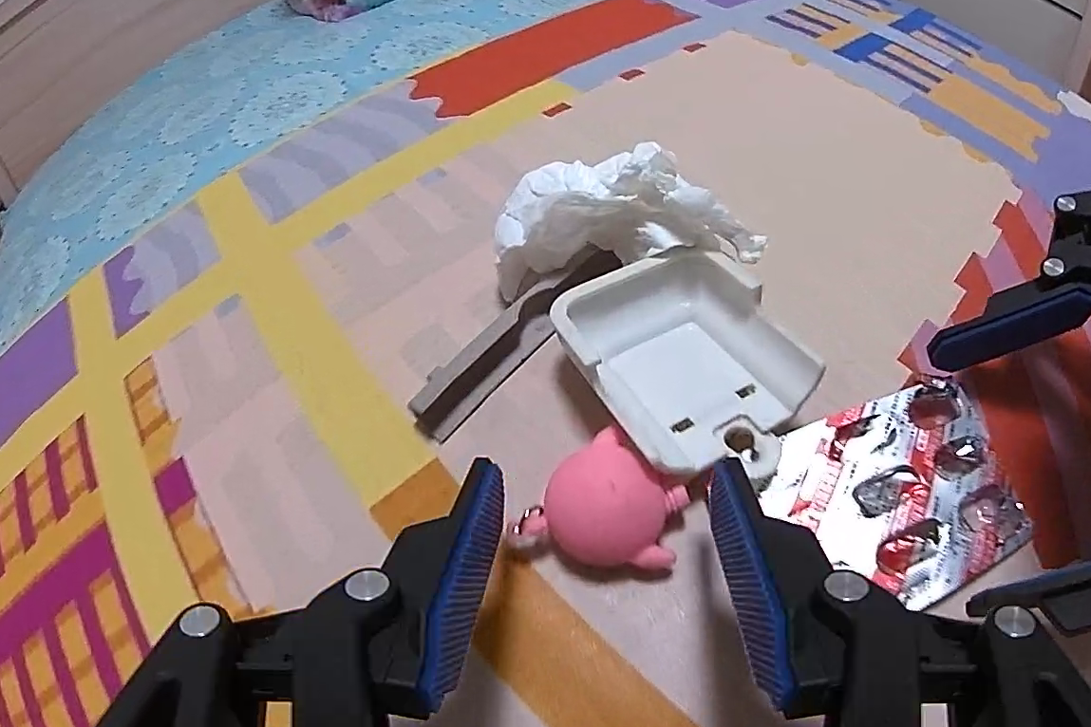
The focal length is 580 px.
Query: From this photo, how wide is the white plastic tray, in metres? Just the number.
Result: 0.069
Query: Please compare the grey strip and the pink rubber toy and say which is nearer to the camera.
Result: pink rubber toy
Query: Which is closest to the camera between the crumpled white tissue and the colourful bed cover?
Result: crumpled white tissue
